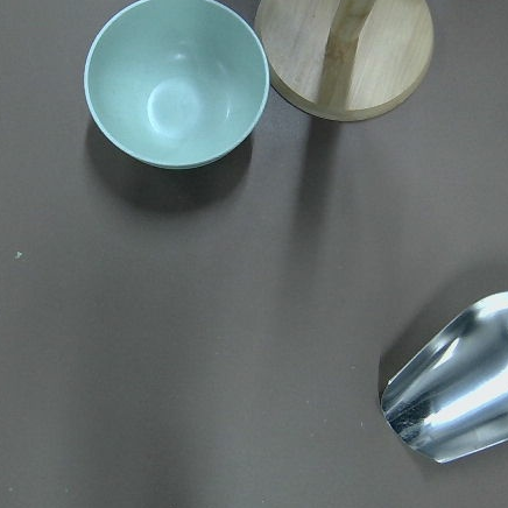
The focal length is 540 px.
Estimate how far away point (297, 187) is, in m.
0.436
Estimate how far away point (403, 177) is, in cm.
43.8
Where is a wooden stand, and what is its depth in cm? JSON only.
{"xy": [344, 27], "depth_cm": 42.2}
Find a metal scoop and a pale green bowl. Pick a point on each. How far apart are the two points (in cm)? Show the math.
Metal scoop: pixel (503, 371), depth ≈ 39.7 cm
Pale green bowl: pixel (177, 76), depth ≈ 43.9 cm
Difference in the image plane ≈ 33.5 cm
Depth difference = 43.9 - 39.7 = 4.2 cm
Total distance = √(difference in the image plane² + depth difference²) = √(33.5² + 4.2²) = 33.8 cm
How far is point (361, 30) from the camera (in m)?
0.446
